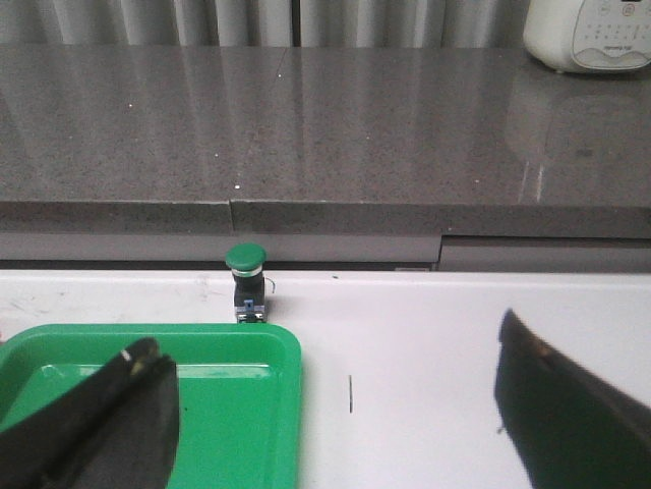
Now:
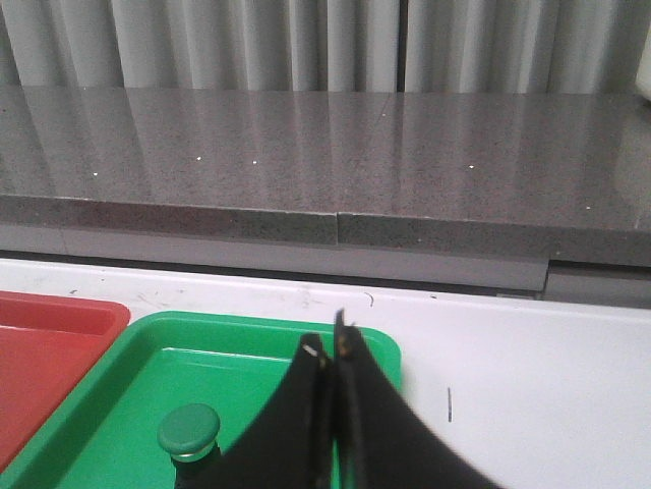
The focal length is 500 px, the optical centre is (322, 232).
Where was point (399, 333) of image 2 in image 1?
[300, 321]
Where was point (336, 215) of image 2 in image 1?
[228, 203]
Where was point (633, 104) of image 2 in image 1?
[520, 59]
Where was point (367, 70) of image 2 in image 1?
[260, 23]
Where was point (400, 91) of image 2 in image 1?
[296, 45]
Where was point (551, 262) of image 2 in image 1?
[444, 237]
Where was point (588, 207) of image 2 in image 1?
[477, 180]
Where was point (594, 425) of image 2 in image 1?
[483, 400]
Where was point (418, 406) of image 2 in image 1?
[320, 400]
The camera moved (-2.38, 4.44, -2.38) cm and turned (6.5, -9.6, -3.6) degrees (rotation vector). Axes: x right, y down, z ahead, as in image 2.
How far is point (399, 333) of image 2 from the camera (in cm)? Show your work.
In image 1: (300, 321)
Lens distortion: small
Corrected for the turn = (300, 321) rotated by (-6.5, 9.6, 3.6) degrees = (377, 383)
Disparity in y = 383 - 333 = 50 px
Pixels from centre = 383 - 232 = 151 px
Depth = (focal length × move down - pixels from centre × move ahead) / disparity = (500 × 4.44 - 151 × (-2.38)) / 50 = (2220 - (-359.38)) / 50 = 2579.38 / 50 = 51.6 cm
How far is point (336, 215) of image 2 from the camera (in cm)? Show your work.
In image 1: (228, 203)
Lens distortion: small
Corrected for the turn = (228, 203) rotated by (-6.5, 9.6, 3.6) degrees = (313, 257)
Disparity in y = 257 - 215 = 42 px
Pixels from centre = 257 - 232 = 25 px
Depth = (focal length × move down - pixels from centre × move ahead) / disparity = (500 × 4.44 - 25 × (-2.38)) / 42 = (2220 - (-59.5)) / 42 = 2279.5 / 42 = 54.3 cm
